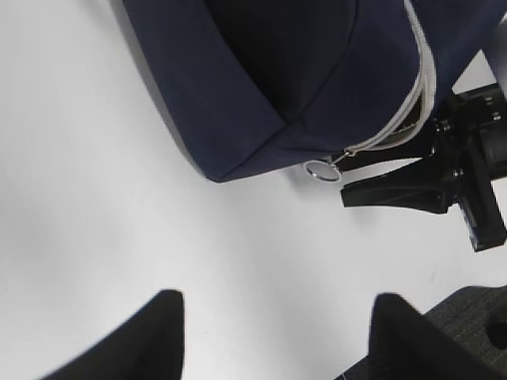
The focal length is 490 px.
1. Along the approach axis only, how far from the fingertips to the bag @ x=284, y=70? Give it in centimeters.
15
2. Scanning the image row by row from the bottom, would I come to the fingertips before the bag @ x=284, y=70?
yes
